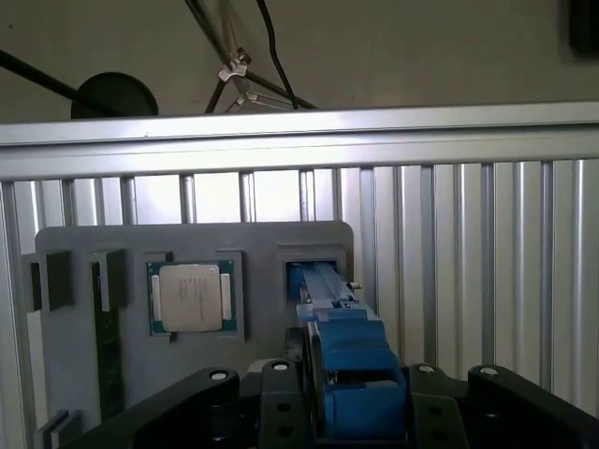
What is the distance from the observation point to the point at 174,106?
1026 mm

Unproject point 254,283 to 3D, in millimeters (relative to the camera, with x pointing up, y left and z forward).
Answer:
(-35, 29, 241)

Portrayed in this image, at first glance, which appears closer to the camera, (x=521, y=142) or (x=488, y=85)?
(x=521, y=142)

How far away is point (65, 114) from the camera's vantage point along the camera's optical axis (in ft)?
3.382

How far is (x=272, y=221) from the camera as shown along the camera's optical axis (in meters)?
0.247

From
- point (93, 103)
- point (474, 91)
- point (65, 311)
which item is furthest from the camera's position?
point (474, 91)

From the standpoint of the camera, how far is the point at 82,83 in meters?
1.026

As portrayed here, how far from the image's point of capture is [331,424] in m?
0.100

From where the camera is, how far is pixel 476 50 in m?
1.032

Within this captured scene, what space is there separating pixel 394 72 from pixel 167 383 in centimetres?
101.7

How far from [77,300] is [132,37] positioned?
1026 millimetres

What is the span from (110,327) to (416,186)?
0.716ft

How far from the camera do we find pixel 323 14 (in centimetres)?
102.3

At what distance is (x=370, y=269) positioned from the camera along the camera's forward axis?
248 mm

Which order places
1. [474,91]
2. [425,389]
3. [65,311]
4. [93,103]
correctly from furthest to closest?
[474,91] → [93,103] → [65,311] → [425,389]

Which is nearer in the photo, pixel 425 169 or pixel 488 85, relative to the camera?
pixel 425 169

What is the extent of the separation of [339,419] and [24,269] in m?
0.213

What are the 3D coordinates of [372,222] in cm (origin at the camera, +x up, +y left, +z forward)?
(0.5, -4.9, 24.8)

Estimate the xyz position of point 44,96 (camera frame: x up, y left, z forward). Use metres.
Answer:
(0.375, 0.716, 1.031)

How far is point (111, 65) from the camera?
1.023 metres

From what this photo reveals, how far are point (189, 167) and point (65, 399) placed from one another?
17.4cm

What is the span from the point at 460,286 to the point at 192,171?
19.6cm
